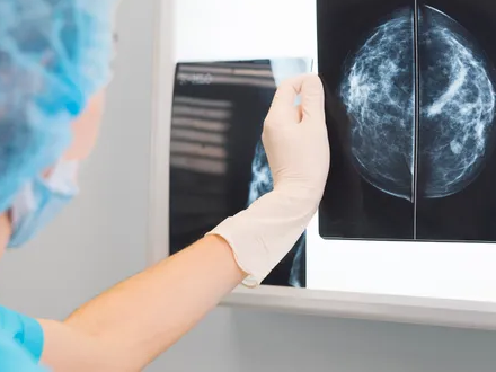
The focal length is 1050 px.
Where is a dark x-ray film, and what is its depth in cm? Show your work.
Location: (226, 149)
Opposite edges: (223, 63), (266, 284)
Apparent size = sqrt((266 - 223)**2 + (284 - 63)**2) = 225 px
Real size ~ 22.6 cm
Depth = focal length * real size / apparent size = 1050 * 22.6 / 225 = 105.5 cm
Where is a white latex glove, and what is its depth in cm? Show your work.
Location: (289, 176)
Opposite edges: (250, 286), (316, 77)
Apparent size = sqrt((316 - 250)**2 + (286 - 77)**2) = 219 px
Real size ~ 20.5 cm
Depth = focal length * real size / apparent size = 1050 * 20.5 / 219 = 98.3 cm
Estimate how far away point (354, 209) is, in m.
0.994
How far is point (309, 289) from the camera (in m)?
1.014
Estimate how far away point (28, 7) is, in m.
0.692
